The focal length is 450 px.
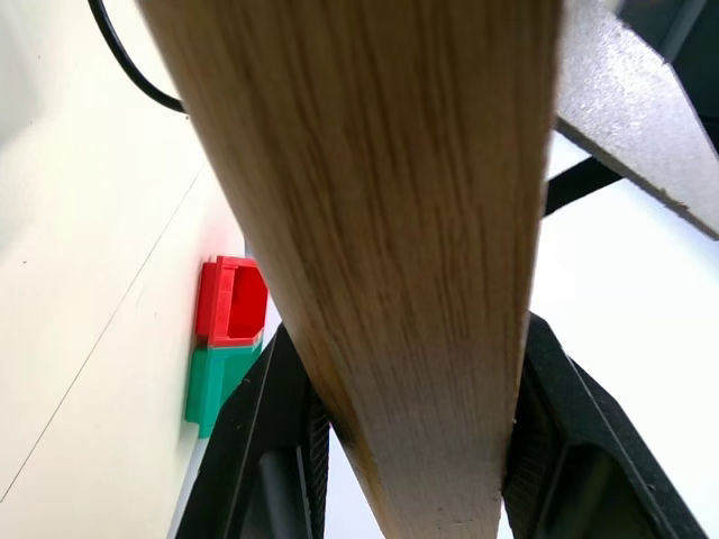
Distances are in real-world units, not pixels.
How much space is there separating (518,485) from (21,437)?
0.301m

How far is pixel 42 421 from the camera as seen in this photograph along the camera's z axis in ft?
0.913

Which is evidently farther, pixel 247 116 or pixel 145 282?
pixel 145 282

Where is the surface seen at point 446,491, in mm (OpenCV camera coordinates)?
(16, 38, 75)

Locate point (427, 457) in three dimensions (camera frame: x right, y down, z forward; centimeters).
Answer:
(1.1, 2.9, 6.7)

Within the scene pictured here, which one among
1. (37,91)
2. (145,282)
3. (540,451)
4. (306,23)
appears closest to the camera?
(306,23)

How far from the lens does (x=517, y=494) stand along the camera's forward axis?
0.068 m

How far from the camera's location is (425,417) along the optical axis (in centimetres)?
6.1

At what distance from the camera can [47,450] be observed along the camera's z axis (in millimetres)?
288

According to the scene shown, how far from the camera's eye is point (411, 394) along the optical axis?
58 mm

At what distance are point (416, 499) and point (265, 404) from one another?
1.37 inches

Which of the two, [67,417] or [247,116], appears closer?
[247,116]

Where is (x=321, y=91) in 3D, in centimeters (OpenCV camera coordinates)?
(-0.3, -1.6, 3.9)

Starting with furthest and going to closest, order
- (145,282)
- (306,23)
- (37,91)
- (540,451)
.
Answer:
(145,282) → (37,91) → (540,451) → (306,23)

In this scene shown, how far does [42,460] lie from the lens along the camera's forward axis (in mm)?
283

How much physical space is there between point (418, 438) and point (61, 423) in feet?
1.073

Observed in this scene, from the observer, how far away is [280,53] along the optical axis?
3.8cm

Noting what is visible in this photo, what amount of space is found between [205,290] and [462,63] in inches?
20.04

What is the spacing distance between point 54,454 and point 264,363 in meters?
0.314

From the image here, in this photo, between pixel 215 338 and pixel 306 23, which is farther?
pixel 215 338

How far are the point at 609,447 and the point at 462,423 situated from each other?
0.019 metres

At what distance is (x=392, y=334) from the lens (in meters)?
0.053

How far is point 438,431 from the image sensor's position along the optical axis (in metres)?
0.063
